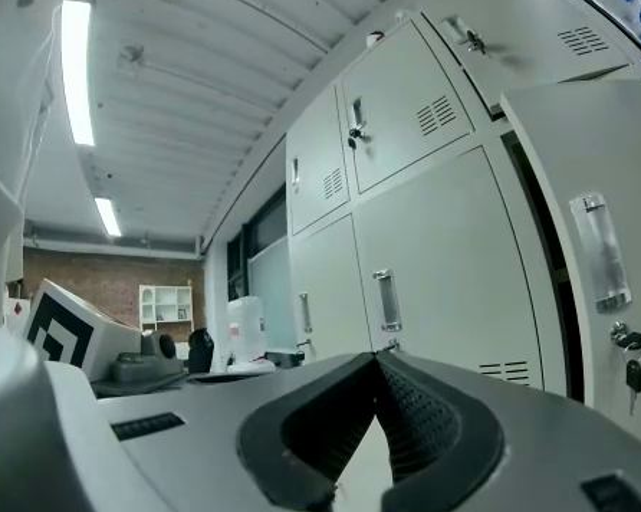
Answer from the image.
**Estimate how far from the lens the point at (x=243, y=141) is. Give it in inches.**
83.2 inches.

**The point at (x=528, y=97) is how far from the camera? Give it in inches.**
5.1 inches.

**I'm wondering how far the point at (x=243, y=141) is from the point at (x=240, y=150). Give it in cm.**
13.5 centimetres.

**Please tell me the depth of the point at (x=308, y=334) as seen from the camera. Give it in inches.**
22.7 inches.

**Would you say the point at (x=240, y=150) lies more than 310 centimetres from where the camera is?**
No.

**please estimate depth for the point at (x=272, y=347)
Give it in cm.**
263.9 centimetres.

